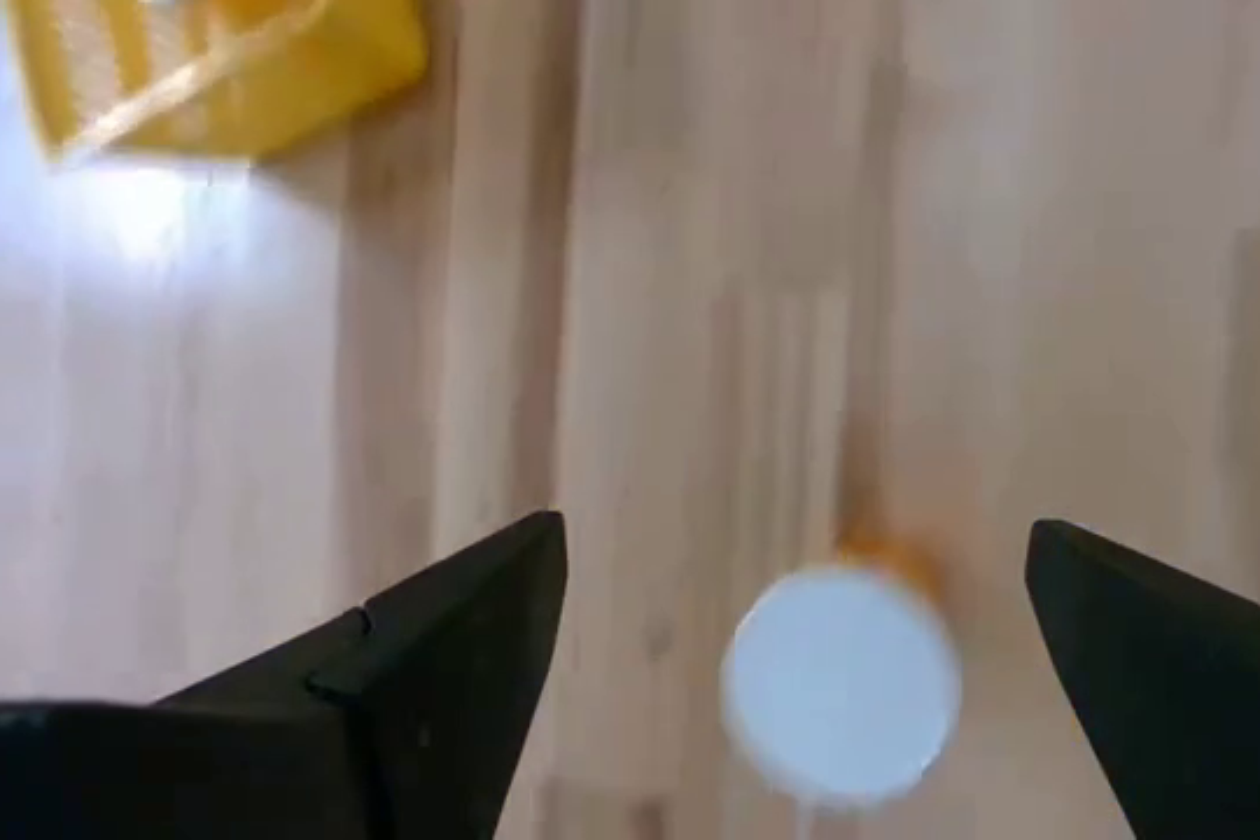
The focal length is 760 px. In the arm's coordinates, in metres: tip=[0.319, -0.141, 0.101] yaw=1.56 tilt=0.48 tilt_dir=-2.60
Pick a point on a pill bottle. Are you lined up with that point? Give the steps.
Pill bottle: pixel (841, 673)
Spot straight below the gripper: (878, 516)
Error right in the picture ~ -0.002 m
Error up in the picture ~ -0.026 m
Picture right, in the arm's axes = (cos(yaw), sin(yaw)) = (cos(1.56), sin(1.56)) = (0.011, 1.000)
Picture up, in the arm's axes = (-sin(yaw), cos(yaw)) = (-1.000, 0.011)
Move = error right * picture right + error up * picture up = -0.002 * (0.011, 1.000) + (-0.026) * (-1.000, 0.011) = (0.026, -0.002) m
Target = tip + move = (0.319, -0.141) + (0.026, -0.002) = (0.345, -0.143) m
Length of the move = sqrt(0.026**2 + (-0.002)**2) = 0.026 m
Lined up (within 0.02 m)? 0.026 >= 0.02, so no
